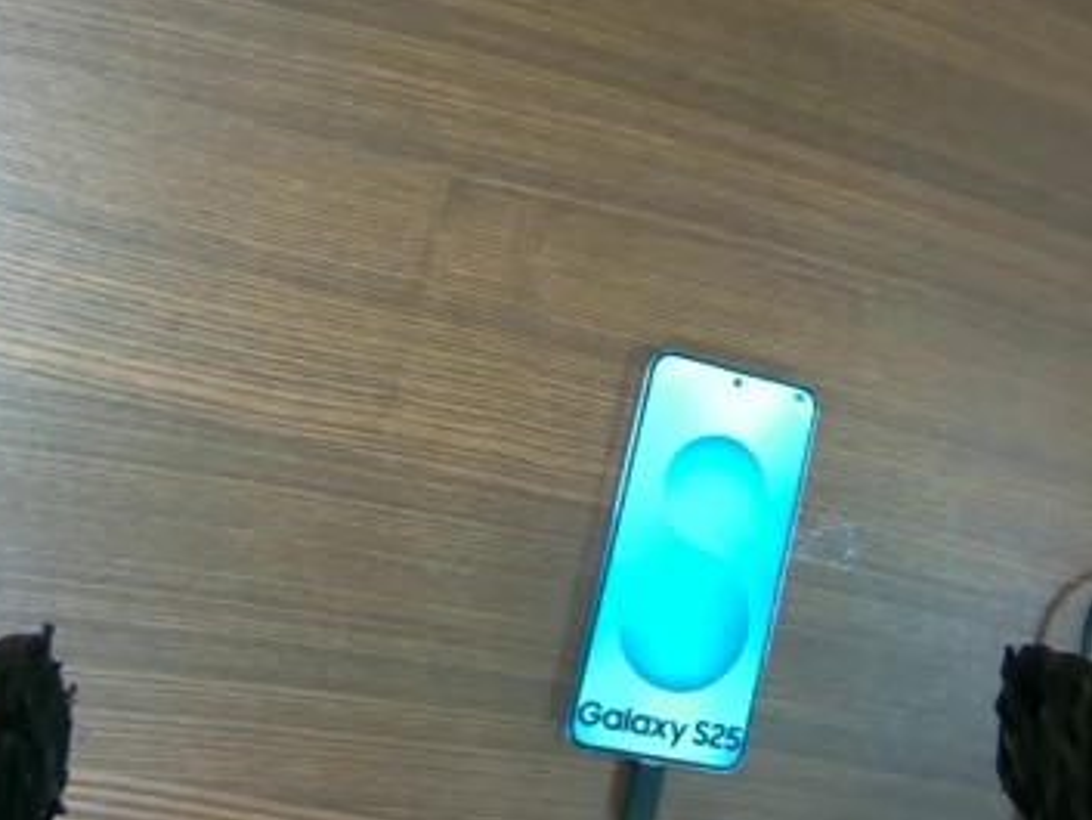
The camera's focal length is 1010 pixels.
Would you mind estimating how wide the phone is?
Roughly 68 millimetres

How far is the phone from me, looking through this camera?
Roughly 376 millimetres

